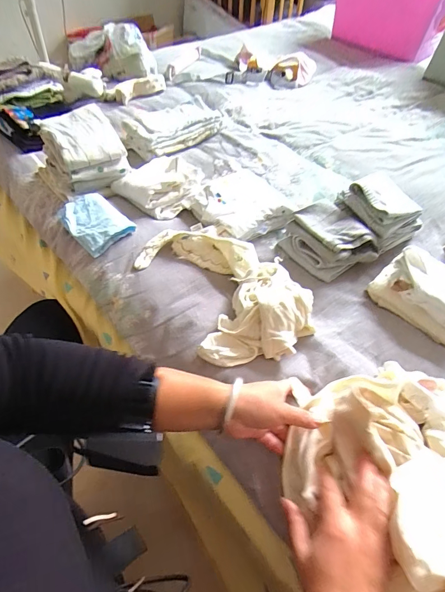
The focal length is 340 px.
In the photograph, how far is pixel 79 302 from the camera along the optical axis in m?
0.594

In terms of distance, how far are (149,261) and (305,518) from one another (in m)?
0.410

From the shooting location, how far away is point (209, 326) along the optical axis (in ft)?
1.617

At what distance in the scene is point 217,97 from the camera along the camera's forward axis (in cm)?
106.1

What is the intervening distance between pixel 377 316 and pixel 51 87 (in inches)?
36.35

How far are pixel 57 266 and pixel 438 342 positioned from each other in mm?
653

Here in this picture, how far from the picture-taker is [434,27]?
149.5 centimetres

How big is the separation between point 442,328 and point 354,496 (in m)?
0.313

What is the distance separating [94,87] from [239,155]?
17.20 inches

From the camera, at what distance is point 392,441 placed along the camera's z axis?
377mm

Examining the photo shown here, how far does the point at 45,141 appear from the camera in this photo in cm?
62.2

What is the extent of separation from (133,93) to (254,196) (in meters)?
0.606

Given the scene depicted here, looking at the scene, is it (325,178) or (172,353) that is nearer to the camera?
(172,353)

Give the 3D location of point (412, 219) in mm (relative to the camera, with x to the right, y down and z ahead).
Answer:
(359, -145, 643)

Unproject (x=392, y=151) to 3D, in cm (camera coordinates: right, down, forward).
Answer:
(43.6, -37.0, 87.5)

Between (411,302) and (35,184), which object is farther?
(35,184)

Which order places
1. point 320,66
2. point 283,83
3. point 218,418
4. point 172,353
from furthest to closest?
point 320,66, point 283,83, point 172,353, point 218,418

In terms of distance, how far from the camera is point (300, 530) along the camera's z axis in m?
0.340

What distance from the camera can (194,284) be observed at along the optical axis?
0.542 m

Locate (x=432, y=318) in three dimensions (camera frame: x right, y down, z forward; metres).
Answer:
(0.322, 0.034, 0.523)

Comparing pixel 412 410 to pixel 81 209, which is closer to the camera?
pixel 412 410

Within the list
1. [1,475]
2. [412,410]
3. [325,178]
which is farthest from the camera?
[325,178]

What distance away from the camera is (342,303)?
1.844ft
